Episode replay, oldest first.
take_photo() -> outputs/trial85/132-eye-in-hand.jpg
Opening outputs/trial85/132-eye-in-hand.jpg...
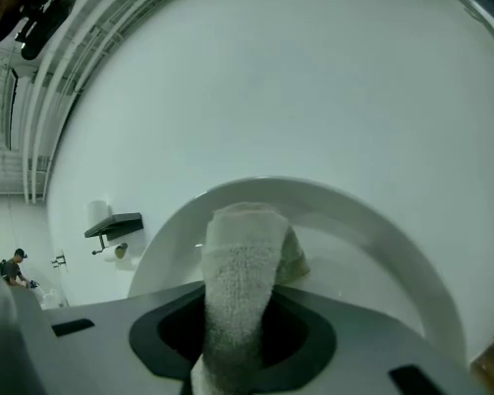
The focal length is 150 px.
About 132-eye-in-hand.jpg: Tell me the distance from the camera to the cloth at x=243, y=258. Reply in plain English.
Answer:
2.8 inches.
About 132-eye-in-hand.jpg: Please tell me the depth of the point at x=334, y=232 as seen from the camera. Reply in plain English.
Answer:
I'd say 4.7 inches.
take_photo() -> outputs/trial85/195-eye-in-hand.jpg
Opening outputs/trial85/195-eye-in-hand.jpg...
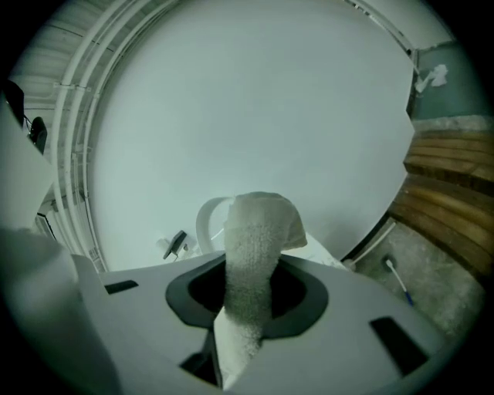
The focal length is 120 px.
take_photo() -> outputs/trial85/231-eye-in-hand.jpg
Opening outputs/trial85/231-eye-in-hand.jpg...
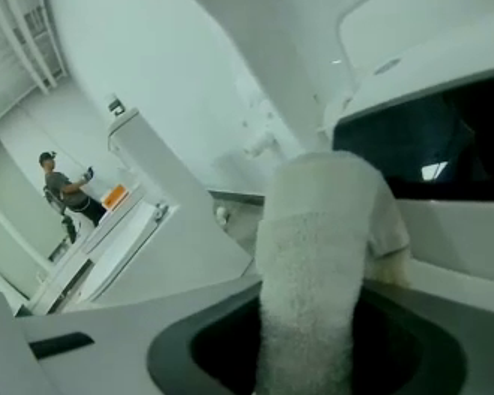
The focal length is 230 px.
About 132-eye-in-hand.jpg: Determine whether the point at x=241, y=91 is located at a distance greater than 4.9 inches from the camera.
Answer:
yes
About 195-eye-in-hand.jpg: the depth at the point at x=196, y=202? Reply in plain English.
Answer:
24.0 inches from the camera.
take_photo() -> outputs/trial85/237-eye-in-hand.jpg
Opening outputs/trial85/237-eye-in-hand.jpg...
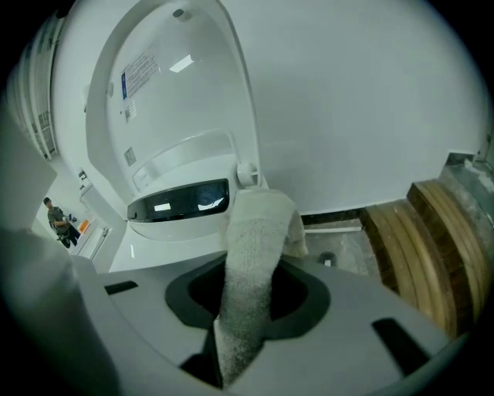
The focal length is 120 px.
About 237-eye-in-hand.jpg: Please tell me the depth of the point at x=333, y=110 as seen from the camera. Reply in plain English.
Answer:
It's about 9.6 inches away.
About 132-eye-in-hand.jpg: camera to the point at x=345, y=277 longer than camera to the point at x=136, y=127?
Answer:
no
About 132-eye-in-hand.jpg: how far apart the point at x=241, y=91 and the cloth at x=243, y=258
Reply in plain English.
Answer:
Looks like 13.3 inches.
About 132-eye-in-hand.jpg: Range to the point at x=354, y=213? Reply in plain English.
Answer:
Roughly 4.1 inches.
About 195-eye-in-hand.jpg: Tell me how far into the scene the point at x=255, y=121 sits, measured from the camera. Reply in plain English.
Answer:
Roughly 18.4 inches.
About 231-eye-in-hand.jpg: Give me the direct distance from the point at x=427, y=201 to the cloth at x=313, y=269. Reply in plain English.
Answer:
I'd say 2.0 inches.
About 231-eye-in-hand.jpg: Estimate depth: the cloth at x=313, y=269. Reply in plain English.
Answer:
Somewhere near 2.8 inches.
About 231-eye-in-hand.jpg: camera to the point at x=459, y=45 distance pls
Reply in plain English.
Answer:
It's about 2.5 inches away.
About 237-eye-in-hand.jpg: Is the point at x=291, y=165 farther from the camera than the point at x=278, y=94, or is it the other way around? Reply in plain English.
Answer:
The point at x=291, y=165 is deeper.
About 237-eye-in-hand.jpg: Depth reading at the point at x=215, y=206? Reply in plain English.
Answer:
It's about 5.4 inches away.
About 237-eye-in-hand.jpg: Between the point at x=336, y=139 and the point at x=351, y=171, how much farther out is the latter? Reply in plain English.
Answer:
2.2 inches, approximately.
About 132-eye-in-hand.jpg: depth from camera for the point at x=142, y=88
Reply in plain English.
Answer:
Close to 15.8 inches.
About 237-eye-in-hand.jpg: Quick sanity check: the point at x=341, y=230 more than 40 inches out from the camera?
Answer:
no
